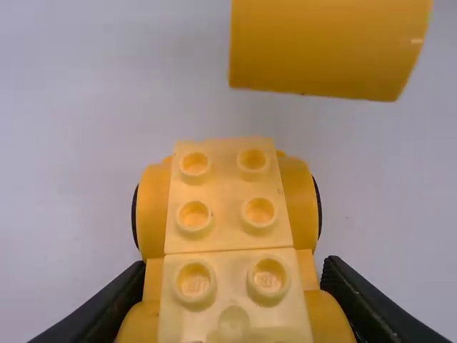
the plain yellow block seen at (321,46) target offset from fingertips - Right by 1 cm, up by 7 cm, back by 2 cm
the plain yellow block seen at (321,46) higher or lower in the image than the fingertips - Higher
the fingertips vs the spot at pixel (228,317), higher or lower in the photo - Higher
